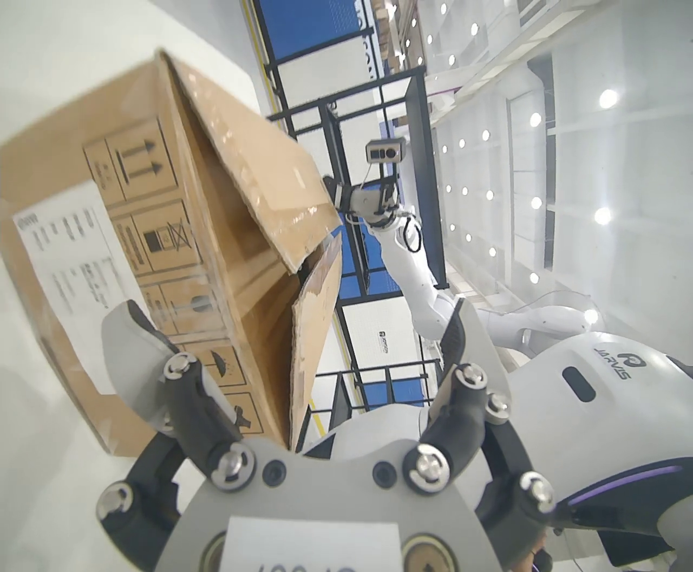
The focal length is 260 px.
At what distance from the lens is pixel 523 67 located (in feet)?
15.32

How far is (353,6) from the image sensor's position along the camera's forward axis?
227.0 centimetres

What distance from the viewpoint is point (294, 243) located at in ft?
0.55

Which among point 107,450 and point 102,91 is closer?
point 102,91

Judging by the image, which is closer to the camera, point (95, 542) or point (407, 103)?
point (95, 542)

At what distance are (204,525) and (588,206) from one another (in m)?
6.86

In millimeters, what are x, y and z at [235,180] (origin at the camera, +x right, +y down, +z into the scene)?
(-47, -54, 126)

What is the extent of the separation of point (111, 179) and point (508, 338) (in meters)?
0.71

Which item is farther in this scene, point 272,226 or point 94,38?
point 94,38

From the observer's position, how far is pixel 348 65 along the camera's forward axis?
2.50 m

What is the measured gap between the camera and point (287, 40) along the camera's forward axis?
2448 mm

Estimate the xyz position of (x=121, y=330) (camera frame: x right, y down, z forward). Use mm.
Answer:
(-67, 13, 80)

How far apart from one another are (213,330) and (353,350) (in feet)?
12.17

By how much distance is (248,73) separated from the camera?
2.13 meters

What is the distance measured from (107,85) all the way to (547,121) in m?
7.03

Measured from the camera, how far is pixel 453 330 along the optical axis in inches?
4.19

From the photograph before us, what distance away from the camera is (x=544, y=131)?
4.77 meters

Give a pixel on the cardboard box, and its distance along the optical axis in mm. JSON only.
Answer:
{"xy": [163, 216], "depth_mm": 126}
